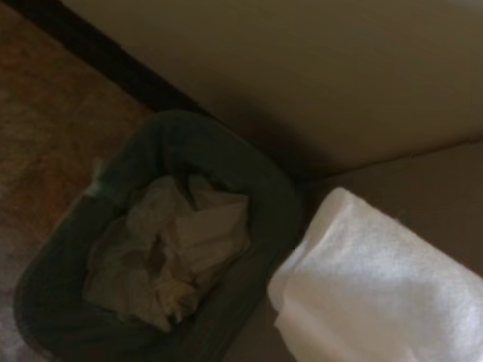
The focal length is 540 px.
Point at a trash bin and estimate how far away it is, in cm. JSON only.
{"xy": [179, 143], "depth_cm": 81.6}
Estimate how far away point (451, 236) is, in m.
0.400
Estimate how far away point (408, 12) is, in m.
0.398
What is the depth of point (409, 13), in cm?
39.7
